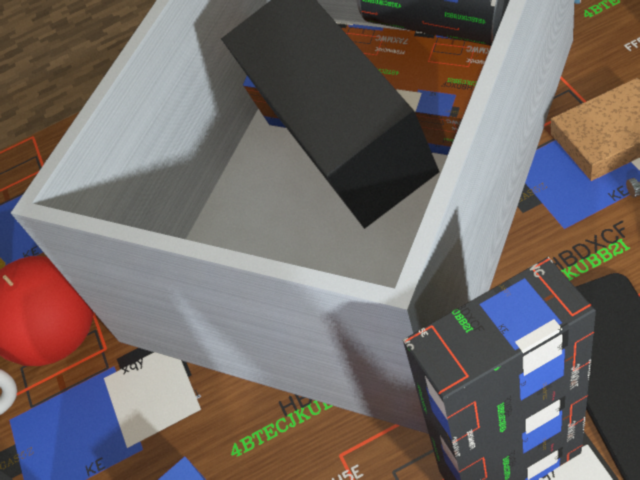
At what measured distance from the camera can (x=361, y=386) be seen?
0.55 metres

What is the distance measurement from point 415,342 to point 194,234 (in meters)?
0.34

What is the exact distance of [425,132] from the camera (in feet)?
2.21

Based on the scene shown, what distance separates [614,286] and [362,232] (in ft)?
0.63

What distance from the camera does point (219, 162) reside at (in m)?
0.73

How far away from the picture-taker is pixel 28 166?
2.626ft

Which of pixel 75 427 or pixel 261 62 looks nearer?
pixel 261 62

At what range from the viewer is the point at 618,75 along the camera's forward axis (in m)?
0.71

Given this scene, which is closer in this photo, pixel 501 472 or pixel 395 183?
pixel 501 472

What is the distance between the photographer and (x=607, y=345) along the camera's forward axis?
22.49 inches

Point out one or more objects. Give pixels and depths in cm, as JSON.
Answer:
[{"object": "box", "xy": [334, 105], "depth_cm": 56.0}]

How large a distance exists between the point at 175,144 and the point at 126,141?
63 millimetres

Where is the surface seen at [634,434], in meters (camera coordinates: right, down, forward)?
(0.196, 0.121, 0.534)

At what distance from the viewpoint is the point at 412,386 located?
0.51 m

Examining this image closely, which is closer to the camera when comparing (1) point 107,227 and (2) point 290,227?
(1) point 107,227

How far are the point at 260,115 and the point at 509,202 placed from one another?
0.833ft

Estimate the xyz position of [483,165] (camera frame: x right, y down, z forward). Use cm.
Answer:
(10.0, -4.6, 52.5)

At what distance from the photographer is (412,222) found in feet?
2.19
